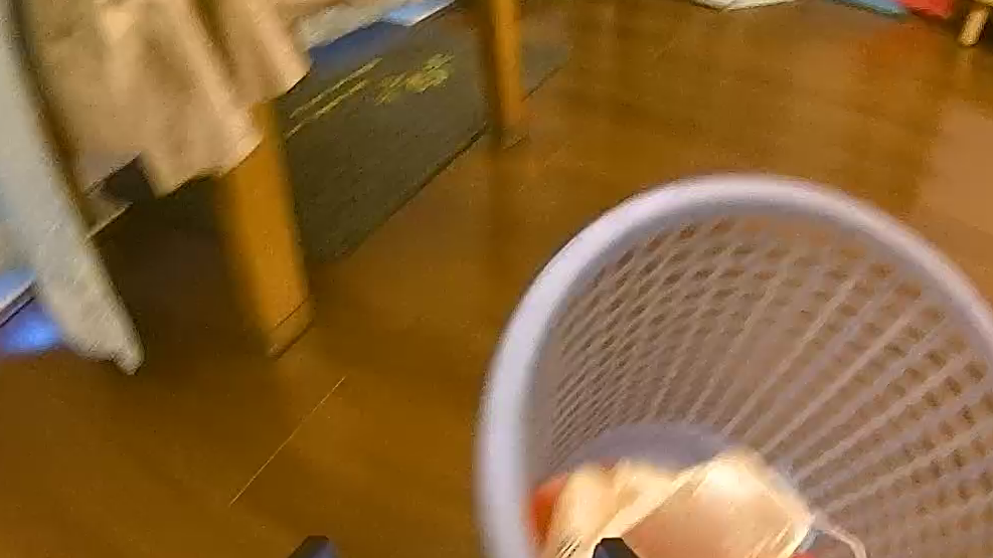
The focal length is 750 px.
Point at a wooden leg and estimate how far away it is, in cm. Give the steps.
Location: (262, 256)
Edges: (221, 239), (297, 225)
Span in the image = √((297 − 221)² + (239 − 225)²) = 77 px
Actual span ≈ 5.8 cm
Distance from the camera = focal length × actual span ÷ span in the image = 750 × 5.8 ÷ 77 = 56.5 cm
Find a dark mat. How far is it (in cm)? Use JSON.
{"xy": [387, 126], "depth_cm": 85.7}
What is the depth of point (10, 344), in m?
0.632
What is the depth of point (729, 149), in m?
0.801
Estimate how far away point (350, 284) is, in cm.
65.8
